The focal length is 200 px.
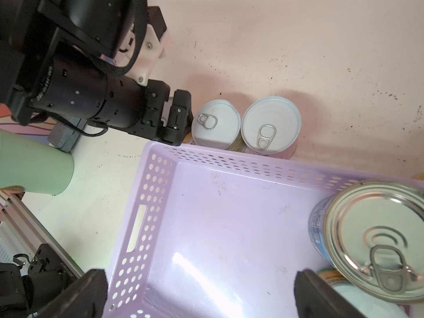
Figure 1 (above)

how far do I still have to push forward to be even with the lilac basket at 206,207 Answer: approx. 8 inches
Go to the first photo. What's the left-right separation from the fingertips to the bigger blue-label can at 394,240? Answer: right by 6 inches
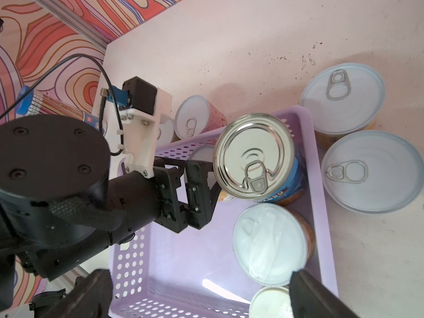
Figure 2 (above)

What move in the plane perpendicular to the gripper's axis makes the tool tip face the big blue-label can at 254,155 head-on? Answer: right by 2 inches, up by 0 inches
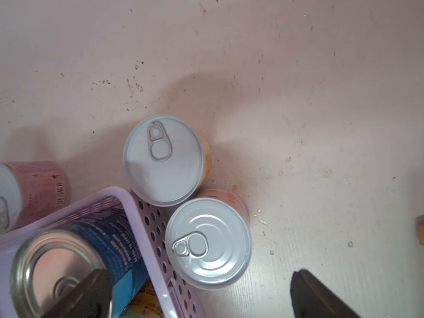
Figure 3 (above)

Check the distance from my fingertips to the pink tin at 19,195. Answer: approx. 9 inches
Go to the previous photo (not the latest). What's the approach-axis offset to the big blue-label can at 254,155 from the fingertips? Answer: approx. 5 inches
